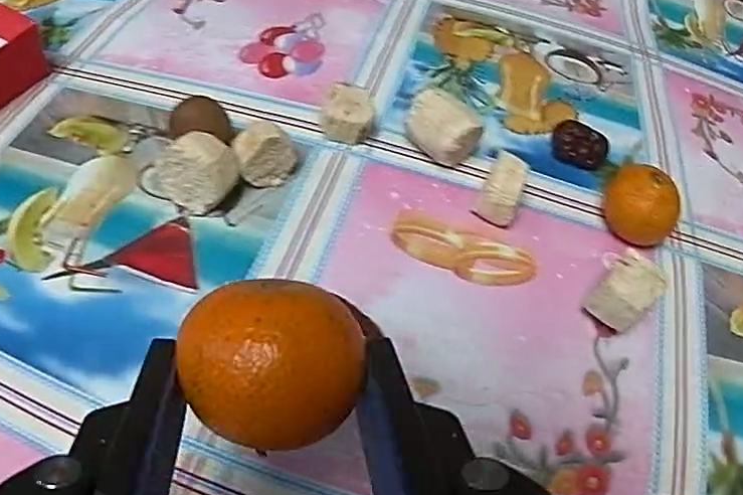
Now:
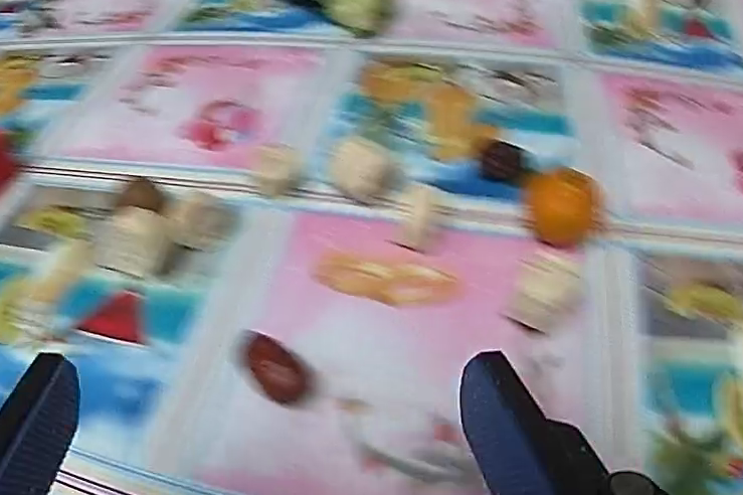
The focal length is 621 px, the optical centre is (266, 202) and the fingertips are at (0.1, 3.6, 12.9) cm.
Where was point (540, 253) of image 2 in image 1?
[621, 249]
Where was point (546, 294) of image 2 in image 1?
[633, 296]
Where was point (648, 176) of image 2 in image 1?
[711, 187]
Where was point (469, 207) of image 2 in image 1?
[546, 188]
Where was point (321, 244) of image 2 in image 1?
[397, 203]
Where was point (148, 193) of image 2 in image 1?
[214, 118]
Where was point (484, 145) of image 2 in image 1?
[563, 124]
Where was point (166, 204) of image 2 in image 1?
[234, 133]
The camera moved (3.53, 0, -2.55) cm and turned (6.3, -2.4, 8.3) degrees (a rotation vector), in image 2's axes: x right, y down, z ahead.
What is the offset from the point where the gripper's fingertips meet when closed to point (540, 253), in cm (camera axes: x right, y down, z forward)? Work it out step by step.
Same point in image 1: (621, 249)
Lens distortion: too large to triangulate
Estimated depth ≈ 22.4 cm
Right of the camera ≈ 10.7 cm
Down from the camera ≈ 2.0 cm
From the fingertips = (right, down, depth) - fingertips = (10.7, 2.0, 22.4) - (0.1, 3.6, 12.9) = (10.6, -1.6, 9.5) cm
Is that point where the fingertips would close? no
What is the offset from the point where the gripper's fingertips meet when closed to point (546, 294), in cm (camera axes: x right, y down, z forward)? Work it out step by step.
Same point in image 1: (633, 296)
Lens distortion: too large to triangulate
Estimated depth ≈ 20.0 cm
Right of the camera ≈ 9.8 cm
Down from the camera ≈ 3.2 cm
From the fingertips = (right, down, depth) - fingertips = (9.8, 3.2, 20.0) - (0.1, 3.6, 12.9) = (9.7, -0.4, 7.1) cm
Is that point where the fingertips would close? no
